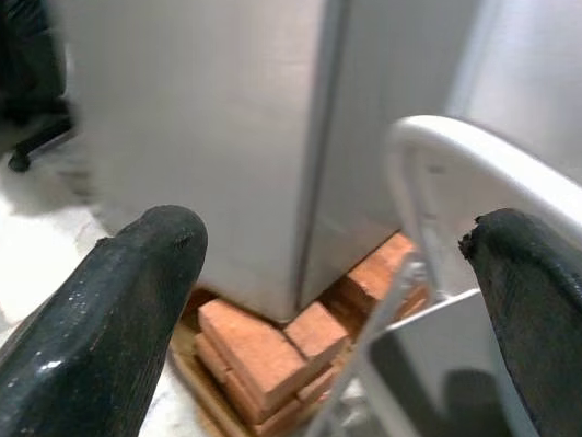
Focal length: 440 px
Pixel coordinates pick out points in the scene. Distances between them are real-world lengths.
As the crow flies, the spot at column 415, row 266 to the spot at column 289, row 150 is 0.204 m.
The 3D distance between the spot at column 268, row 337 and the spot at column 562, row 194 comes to 0.610 m.
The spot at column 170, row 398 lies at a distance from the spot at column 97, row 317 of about 0.893 m.
